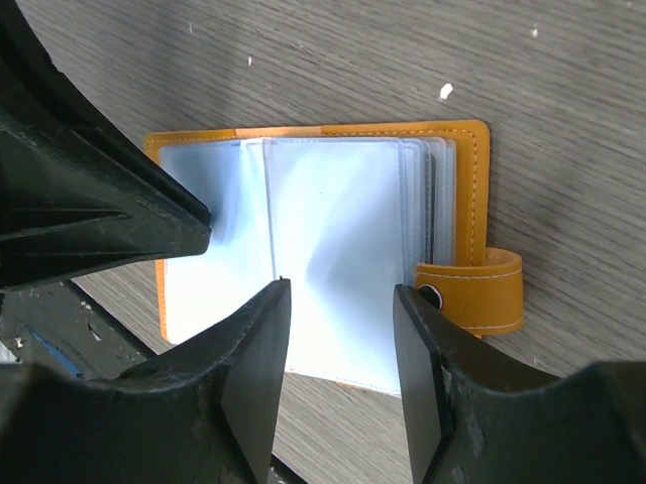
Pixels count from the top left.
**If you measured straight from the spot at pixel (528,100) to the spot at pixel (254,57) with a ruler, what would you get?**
103 mm

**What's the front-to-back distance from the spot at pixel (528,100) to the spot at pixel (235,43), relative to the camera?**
51 mm

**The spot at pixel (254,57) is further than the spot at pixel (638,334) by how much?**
49 mm

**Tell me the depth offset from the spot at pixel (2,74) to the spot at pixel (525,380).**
-52 mm

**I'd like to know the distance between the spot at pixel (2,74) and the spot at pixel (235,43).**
82 mm

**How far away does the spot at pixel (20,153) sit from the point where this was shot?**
136 mm

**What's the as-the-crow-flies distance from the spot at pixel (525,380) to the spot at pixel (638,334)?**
80 mm

